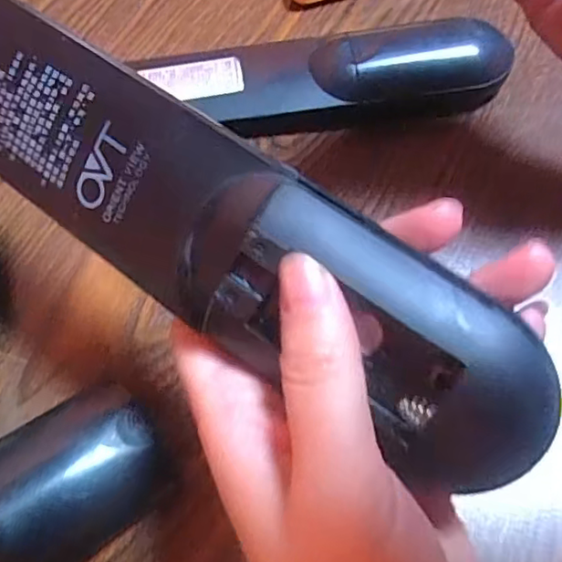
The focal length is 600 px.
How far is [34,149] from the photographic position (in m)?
0.168

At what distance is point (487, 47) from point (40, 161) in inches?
9.05

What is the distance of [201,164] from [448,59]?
0.195 metres

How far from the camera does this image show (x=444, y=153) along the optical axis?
0.941ft

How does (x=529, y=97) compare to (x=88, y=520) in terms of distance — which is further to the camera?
(x=529, y=97)

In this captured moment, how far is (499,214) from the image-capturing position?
11.04 inches

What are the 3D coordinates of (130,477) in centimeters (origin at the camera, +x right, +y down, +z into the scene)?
(-5.3, 6.9, 21.2)

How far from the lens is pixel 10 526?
0.644ft

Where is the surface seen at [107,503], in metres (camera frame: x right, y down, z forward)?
(-0.061, 0.077, 0.209)

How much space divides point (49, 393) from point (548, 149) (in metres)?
0.251

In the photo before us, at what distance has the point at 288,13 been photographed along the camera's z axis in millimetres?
334

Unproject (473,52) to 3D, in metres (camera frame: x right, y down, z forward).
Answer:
(0.094, -0.114, 0.297)

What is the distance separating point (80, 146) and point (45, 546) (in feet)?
0.443

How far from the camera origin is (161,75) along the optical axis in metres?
0.291

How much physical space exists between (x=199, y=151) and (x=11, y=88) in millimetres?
66

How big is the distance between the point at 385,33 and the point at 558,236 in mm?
129

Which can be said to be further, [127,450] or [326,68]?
[326,68]

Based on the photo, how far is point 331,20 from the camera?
0.332 metres

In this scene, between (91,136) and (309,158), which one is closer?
(91,136)

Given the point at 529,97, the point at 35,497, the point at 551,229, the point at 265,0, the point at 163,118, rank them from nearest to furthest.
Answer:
the point at 163,118 < the point at 35,497 < the point at 551,229 < the point at 529,97 < the point at 265,0

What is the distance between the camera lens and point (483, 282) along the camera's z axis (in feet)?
0.477

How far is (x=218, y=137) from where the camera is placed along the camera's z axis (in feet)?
0.493

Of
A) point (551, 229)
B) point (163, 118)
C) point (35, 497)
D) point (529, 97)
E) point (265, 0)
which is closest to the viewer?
point (163, 118)
